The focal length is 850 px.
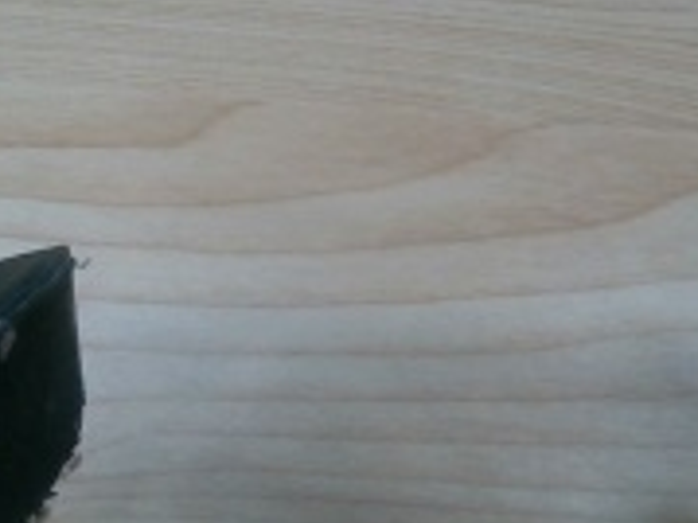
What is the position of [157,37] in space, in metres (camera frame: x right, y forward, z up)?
(-0.040, 0.175, 0.047)

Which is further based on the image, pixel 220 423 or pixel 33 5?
pixel 33 5

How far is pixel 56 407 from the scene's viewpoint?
84mm

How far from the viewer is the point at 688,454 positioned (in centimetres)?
11.6

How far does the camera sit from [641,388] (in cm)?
12.2

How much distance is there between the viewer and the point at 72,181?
0.153 metres

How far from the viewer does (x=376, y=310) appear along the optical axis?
133 mm

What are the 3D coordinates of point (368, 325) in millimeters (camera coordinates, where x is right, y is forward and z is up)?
(3, 131, -10)

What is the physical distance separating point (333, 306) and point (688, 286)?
55 mm

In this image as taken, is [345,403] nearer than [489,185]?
Yes

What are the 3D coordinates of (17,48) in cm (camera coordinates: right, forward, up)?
(-7.0, 17.6, 4.5)

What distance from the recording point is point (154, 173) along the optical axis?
153mm

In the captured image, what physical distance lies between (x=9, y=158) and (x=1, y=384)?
94 mm

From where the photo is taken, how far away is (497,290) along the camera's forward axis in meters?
0.133

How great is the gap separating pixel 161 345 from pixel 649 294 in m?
0.076

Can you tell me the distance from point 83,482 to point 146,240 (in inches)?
1.68

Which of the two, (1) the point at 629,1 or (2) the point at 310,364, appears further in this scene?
(1) the point at 629,1

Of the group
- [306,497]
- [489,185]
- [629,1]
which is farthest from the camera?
[629,1]

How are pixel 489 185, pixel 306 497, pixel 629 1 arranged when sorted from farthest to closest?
1. pixel 629 1
2. pixel 489 185
3. pixel 306 497

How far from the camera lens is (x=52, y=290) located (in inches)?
3.28

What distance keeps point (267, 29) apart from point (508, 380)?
0.300 feet

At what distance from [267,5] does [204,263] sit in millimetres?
67

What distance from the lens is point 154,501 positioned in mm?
117
